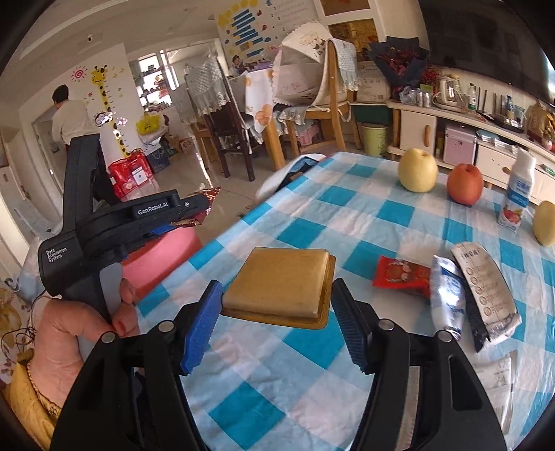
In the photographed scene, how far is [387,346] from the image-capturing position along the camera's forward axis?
5.9cm

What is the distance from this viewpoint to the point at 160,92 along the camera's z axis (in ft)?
9.754

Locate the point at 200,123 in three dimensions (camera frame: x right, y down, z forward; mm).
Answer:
(-782, -1057, 1836)

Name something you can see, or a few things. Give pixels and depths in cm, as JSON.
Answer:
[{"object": "tan square packet", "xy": [283, 284], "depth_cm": 11.3}]

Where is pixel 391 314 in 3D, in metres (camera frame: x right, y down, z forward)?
(0.118, 0.089, 0.189)

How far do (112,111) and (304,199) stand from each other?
11.291ft

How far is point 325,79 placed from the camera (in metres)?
1.077

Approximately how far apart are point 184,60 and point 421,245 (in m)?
5.558

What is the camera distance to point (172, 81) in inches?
121.35

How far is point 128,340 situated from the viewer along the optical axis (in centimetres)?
6.3

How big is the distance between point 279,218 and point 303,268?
24.3 cm

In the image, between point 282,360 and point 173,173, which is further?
point 173,173

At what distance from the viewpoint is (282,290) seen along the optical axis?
11.0 cm

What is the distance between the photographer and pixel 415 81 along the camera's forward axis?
944mm

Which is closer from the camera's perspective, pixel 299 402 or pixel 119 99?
pixel 299 402

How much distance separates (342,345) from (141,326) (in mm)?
264

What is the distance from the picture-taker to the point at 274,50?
112.9cm

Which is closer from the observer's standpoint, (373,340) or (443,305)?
(373,340)
